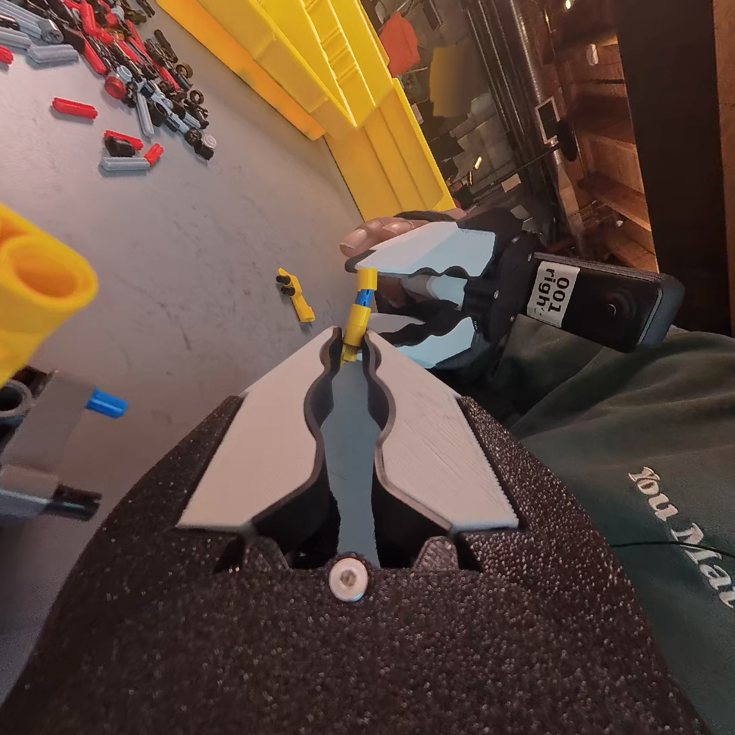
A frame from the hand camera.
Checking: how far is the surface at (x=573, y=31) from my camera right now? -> around 4162 mm
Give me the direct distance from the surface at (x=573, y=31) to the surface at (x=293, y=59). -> around 6036 mm
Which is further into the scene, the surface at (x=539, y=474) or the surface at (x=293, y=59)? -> the surface at (x=293, y=59)
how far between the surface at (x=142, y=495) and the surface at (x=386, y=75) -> around 438 mm
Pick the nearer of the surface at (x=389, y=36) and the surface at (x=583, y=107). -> the surface at (x=389, y=36)
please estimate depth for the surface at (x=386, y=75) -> around 350 mm
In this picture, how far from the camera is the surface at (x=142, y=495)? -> around 67 mm
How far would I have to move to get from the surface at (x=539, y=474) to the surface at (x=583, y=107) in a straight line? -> around 6552 mm
